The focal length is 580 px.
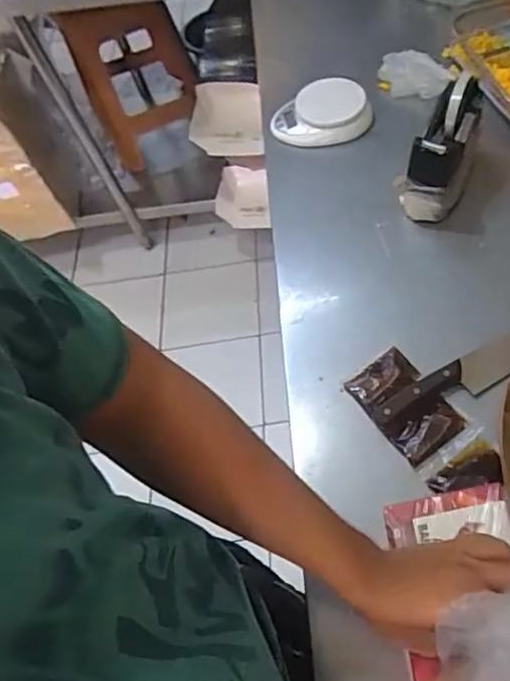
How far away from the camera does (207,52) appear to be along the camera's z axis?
224.8 cm

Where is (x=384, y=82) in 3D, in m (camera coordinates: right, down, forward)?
(0.236, -0.431, 0.952)

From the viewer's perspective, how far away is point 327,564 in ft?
1.381

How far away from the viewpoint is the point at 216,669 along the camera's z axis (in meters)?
0.323

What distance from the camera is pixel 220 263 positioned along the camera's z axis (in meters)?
2.160

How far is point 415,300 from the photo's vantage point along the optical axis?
0.731 m

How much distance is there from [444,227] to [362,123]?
233mm

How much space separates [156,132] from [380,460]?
1.998 meters

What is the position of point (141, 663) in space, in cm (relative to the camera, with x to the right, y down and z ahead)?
(-4.6, 15.5, 29.1)

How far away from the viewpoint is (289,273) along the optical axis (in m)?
0.784

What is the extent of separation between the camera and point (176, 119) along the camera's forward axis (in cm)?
218.3

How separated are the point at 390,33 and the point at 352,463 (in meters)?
0.884

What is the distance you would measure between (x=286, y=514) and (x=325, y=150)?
0.659m

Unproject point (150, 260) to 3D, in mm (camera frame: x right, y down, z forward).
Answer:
(-307, -277, 2204)

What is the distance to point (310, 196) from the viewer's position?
2.914ft

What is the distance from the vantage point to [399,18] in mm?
1112
